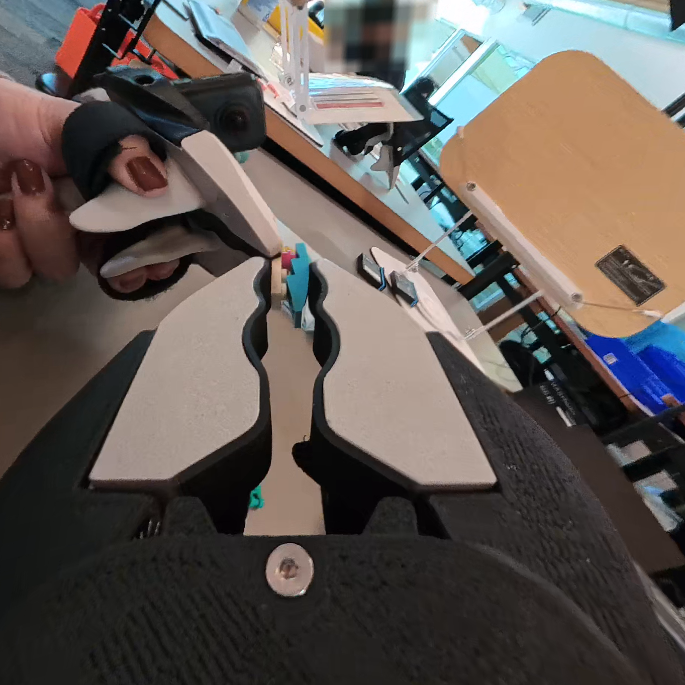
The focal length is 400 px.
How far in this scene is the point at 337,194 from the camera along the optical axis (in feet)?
2.186

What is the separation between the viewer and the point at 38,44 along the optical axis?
4.927ft

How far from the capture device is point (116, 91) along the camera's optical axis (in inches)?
5.67

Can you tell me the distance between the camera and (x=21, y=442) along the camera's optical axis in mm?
150

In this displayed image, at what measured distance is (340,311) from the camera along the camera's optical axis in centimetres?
10.2

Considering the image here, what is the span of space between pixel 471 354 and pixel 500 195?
0.784 feet

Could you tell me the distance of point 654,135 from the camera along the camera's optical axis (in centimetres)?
51.9

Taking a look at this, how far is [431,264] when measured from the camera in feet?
2.837

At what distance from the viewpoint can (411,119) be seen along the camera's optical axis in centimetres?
63.5

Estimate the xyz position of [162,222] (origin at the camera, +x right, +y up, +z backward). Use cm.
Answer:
(-7.9, 5.2, -16.1)

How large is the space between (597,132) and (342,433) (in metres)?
0.625

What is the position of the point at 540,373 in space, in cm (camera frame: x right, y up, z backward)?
(105.4, -13.7, -241.4)

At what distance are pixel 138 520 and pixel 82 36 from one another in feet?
7.240

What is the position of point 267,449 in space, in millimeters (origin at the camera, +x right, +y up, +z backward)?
(-15, -19, -78)

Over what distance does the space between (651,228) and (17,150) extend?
64.0cm

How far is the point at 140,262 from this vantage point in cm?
14.5
